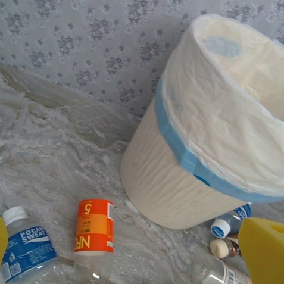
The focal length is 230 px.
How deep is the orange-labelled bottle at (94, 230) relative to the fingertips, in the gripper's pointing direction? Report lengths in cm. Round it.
Approx. 18 centimetres
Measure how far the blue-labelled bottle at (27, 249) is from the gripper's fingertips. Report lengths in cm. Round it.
Approx. 25 centimetres
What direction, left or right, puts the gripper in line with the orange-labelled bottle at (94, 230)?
Left
